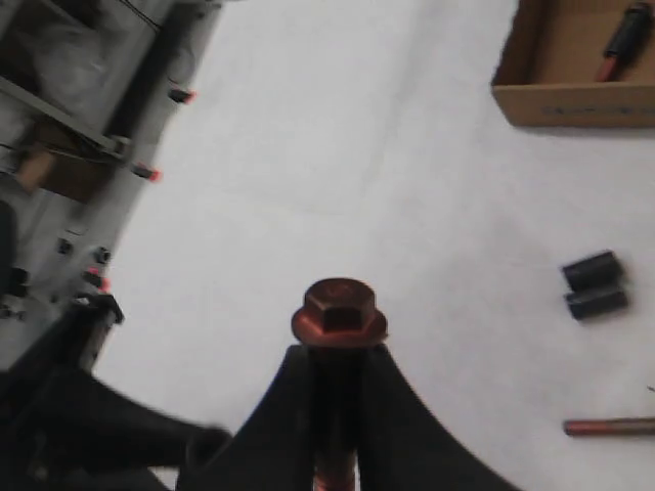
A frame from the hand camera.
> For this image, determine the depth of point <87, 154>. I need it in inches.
Somewhere near 99.6 inches.
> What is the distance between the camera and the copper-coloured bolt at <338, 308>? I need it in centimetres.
I'd say 9.9 centimetres.
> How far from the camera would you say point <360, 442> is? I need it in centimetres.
About 9.9 centimetres from the camera.
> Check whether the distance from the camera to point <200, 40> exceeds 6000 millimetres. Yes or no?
No.
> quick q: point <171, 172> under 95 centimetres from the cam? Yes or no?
Yes.
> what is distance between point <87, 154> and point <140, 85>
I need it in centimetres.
It's about 49.7 centimetres.
